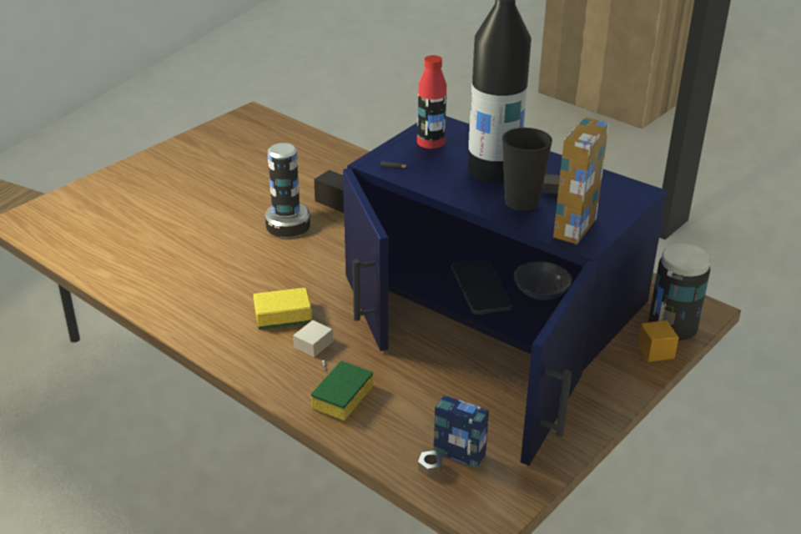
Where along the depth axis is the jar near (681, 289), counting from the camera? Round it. About 1.7 m
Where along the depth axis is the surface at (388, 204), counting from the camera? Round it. About 1.9 m
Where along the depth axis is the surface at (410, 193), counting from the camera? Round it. About 1.7 m
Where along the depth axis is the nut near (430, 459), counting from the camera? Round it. About 1.5 m
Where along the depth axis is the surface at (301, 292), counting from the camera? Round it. About 1.8 m
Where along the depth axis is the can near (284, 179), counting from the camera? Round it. About 1.9 m
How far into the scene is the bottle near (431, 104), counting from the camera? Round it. About 1.8 m
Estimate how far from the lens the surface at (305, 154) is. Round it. About 2.3 m
